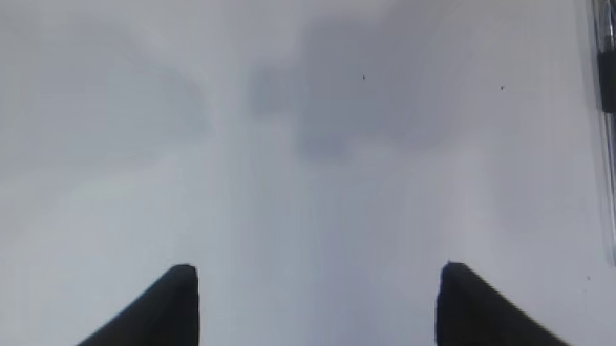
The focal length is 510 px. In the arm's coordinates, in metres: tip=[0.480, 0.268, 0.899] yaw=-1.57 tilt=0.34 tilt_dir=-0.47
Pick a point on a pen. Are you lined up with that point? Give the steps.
Pen: pixel (615, 109)
Where the gripper would land: (273, 213)
Gap right in the picture ~ 0.168 m
Gap up in the picture ~ 0.052 m
Picture right, in the arm's axes = (cos(yaw), sin(yaw)) = (cos(-1.57), sin(-1.57)) = (0.001, -1.000)
Picture up, in the arm's axes = (-sin(yaw), cos(yaw)) = (1.000, 0.001)
Move = gap right * picture right + gap up * picture up = 0.168 * (0.001, -1.000) + 0.052 * (1.000, 0.001) = (0.052, -0.168) m
Target = tip + move = (0.480, 0.268) + (0.052, -0.168) = (0.532, 0.100) m
Length of the move = sqrt(0.052**2 + (-0.168)**2) = 0.176 m
Lined up (within 0.02 m)? 0.176 >= 0.02, so no
